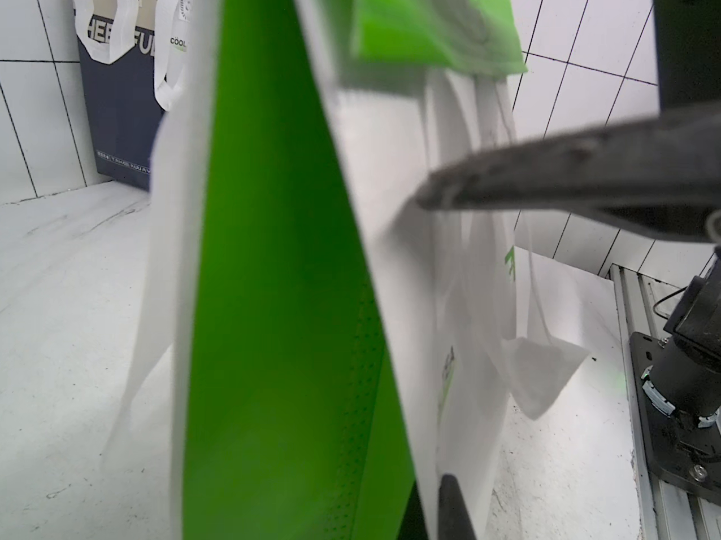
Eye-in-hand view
From where the picture was taken, point (17,525) is about 23.2 cm away.
The z-distance from the camera to point (553,525) is 23.8 cm.
Point (522,432) and point (17,525) are 32.1 cm apart.
